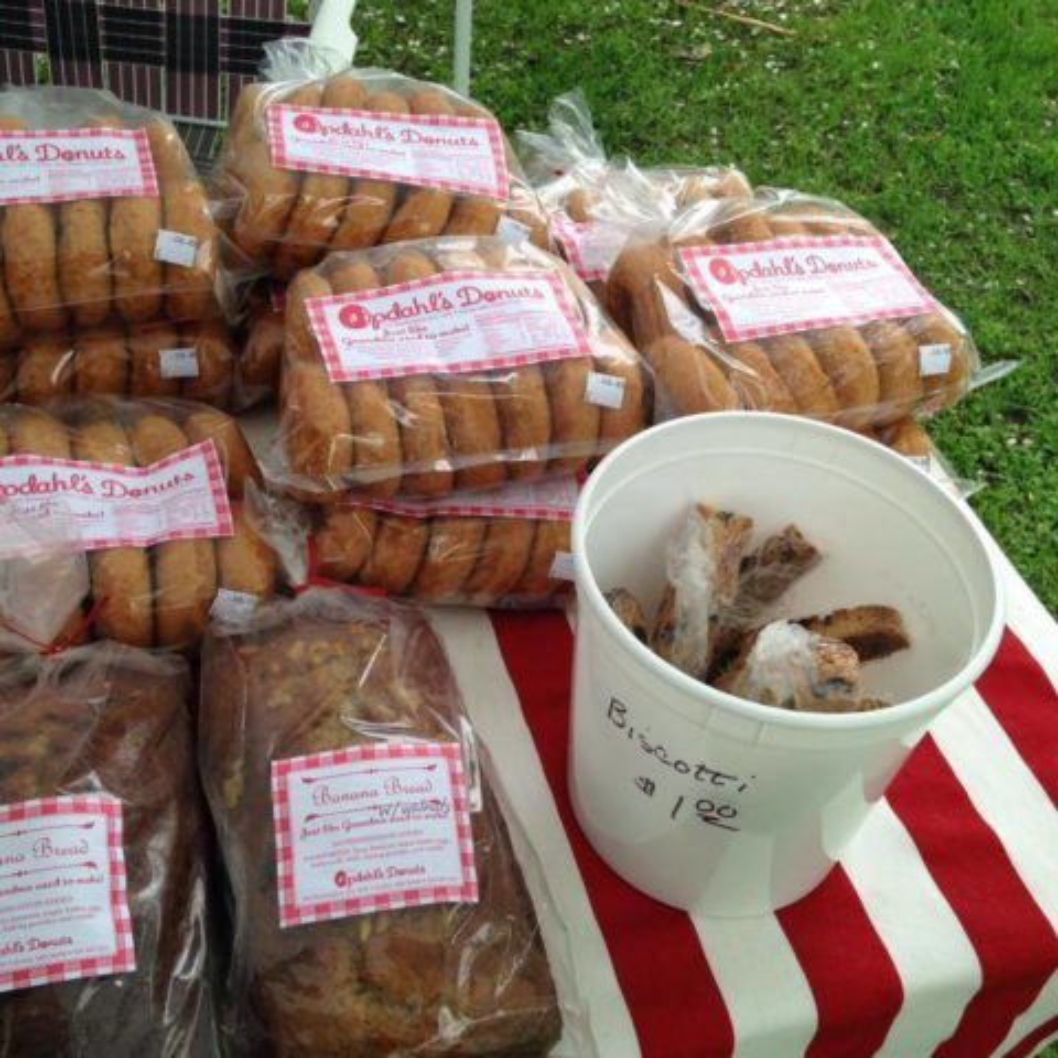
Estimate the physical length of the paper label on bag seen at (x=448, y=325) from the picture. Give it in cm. My estimate is 14.2 cm.
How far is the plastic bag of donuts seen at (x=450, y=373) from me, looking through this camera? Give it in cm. That's 100.6 cm.
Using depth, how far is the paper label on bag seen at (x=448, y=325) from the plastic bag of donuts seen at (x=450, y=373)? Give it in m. Estimated: 0.031 m.
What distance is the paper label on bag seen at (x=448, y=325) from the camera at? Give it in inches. About 40.2 in from the camera.
